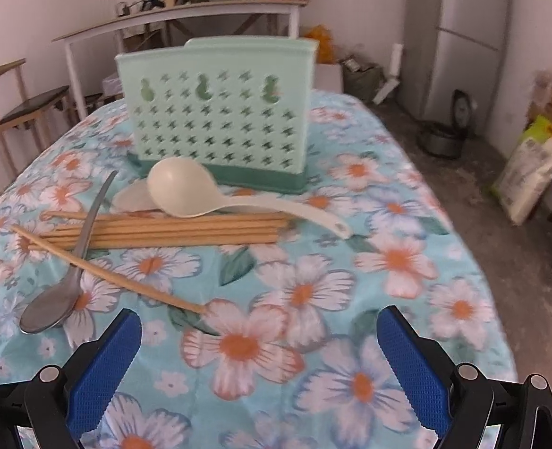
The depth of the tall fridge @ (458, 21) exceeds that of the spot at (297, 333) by 107.4 cm.
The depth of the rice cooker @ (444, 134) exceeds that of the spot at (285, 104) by 111.7 cm.
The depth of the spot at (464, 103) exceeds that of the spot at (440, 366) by 120.5 cm.
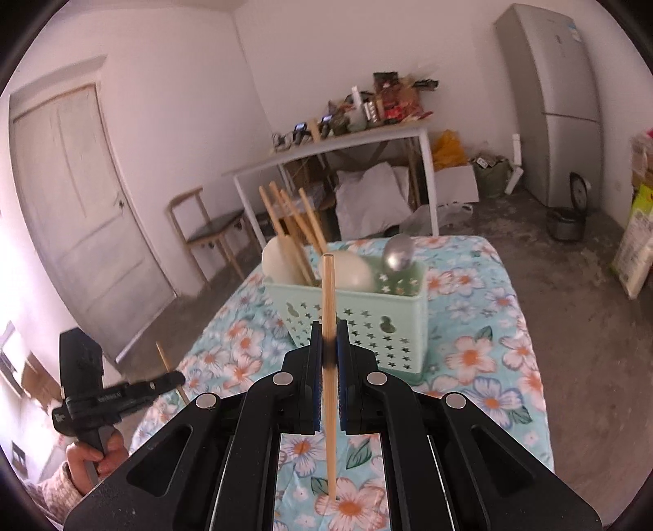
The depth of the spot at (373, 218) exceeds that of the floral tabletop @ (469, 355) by 140.9 cm.
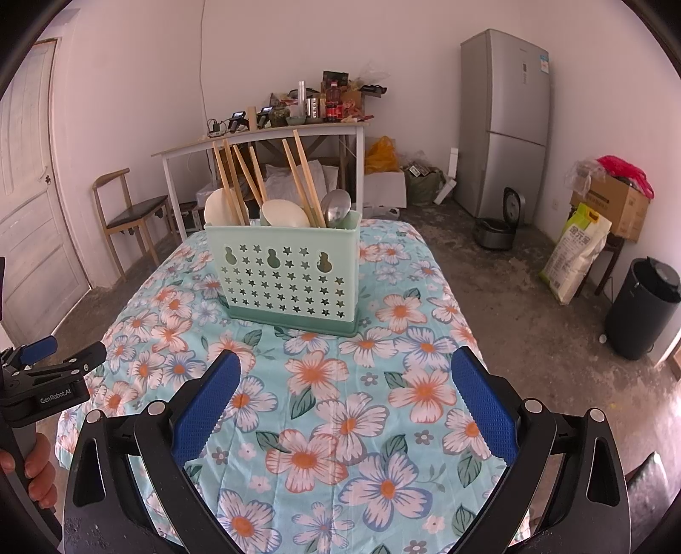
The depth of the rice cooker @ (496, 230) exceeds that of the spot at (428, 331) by 110.4 cm.
